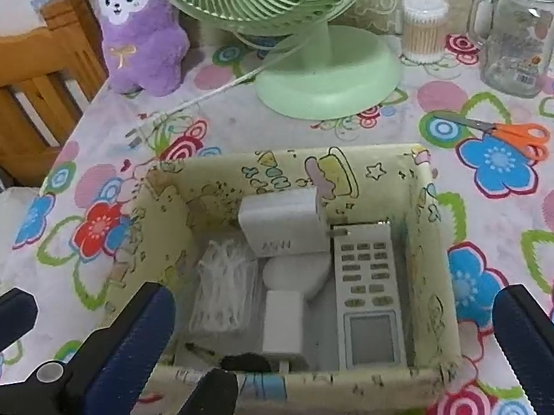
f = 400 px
<question>Which of the purple plush or the white adapter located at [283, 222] sits with a smaller gap to the image's upper border?</question>
<answer>The purple plush.</answer>
<question>If the wrist camera were aimed at the purple plush, which way should it pan to aim at the white adapter, left or right?</question>
<answer>Right.</answer>
<question>Which side of the white adapter is the midpoint between the purple plush and the white adapter, left or right?</question>
<answer>Left.</answer>
<question>Suppose a fan blew on the yellow-green cartoon-print box located at [185, 198] from the side that faces the centre of the picture. Which way would it get pushed, left or right?</question>
<answer>Left.</answer>
<question>To blur out the part of the yellow-green cartoon-print box located at [185, 198] for privacy, which half of the image should I blur, left or right?</question>
<answer>Left.</answer>
